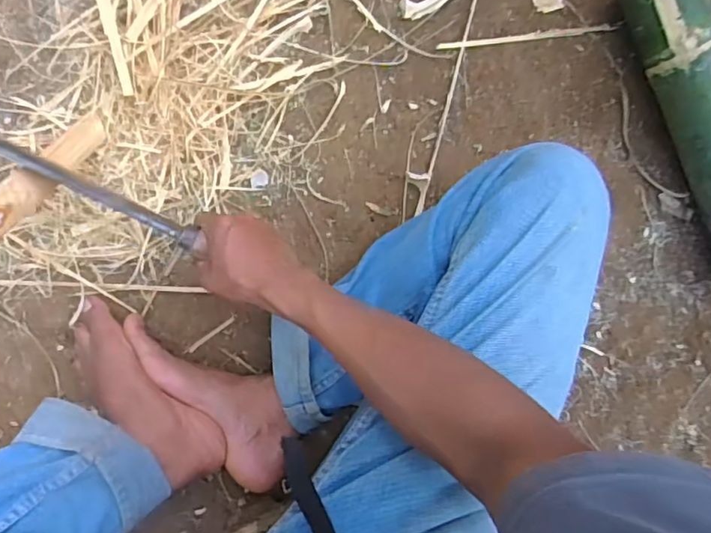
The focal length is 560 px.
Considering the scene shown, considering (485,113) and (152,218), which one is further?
(485,113)

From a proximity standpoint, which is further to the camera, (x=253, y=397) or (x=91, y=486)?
(x=253, y=397)

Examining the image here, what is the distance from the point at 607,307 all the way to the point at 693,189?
0.168m

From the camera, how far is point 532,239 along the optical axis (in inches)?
18.23

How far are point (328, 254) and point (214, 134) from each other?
187mm

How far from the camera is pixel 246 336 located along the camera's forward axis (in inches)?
25.46

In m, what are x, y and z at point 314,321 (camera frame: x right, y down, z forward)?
(-0.034, 0.044, 0.451)

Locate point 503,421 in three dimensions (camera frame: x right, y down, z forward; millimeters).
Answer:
(88, 94, 343)

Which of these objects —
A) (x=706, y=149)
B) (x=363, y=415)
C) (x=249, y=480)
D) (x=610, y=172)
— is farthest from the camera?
(x=610, y=172)

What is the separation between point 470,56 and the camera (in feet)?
2.231

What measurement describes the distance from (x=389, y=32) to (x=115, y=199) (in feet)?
1.202

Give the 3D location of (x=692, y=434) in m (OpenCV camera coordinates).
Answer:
(0.404, 0.203, 0.702)

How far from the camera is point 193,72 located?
0.613 metres

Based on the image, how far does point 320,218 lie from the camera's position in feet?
2.146

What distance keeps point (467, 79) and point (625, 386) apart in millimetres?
411

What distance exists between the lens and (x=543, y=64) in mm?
697

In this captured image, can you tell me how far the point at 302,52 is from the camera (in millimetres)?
647

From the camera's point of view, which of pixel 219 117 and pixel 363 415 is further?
pixel 219 117

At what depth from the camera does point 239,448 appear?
0.586m

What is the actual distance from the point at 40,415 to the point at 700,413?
29.07 inches

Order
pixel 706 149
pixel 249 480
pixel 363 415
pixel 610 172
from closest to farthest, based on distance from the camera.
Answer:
pixel 363 415
pixel 249 480
pixel 706 149
pixel 610 172

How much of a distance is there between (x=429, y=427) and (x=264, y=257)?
0.205 m

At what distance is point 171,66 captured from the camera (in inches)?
23.86
